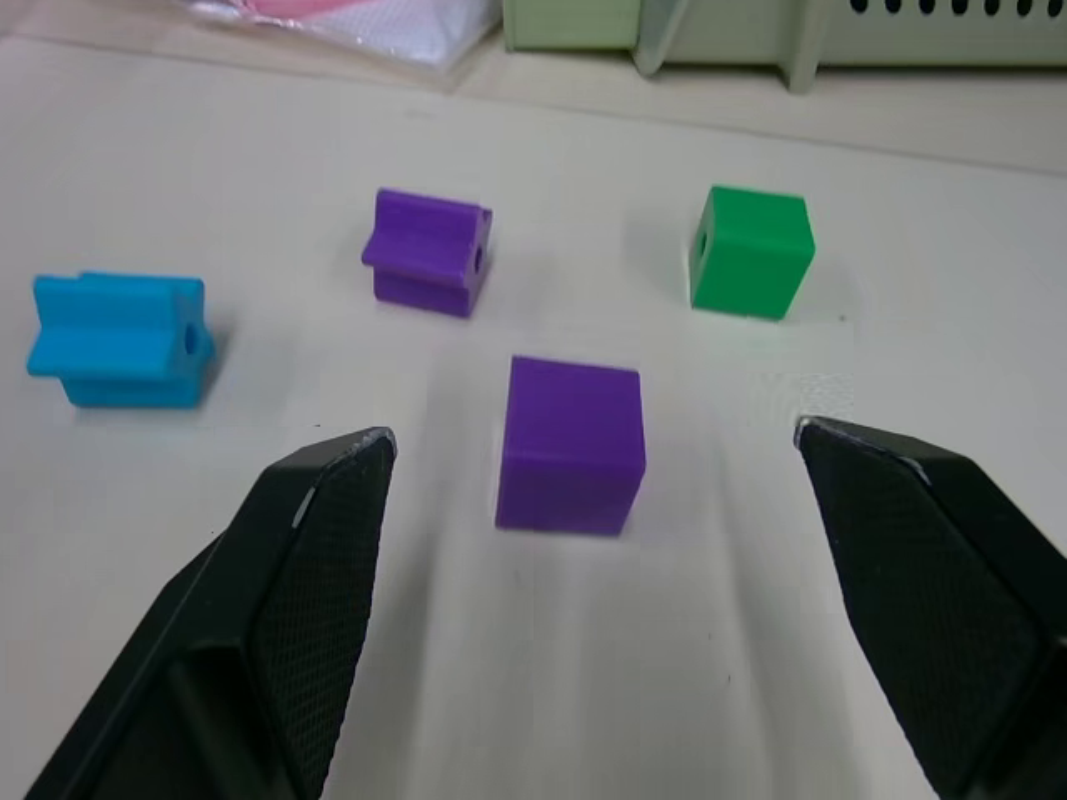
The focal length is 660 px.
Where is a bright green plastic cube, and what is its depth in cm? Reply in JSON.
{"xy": [754, 245], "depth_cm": 18.2}
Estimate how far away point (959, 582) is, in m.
0.065
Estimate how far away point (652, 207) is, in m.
0.242
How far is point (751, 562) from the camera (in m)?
0.149
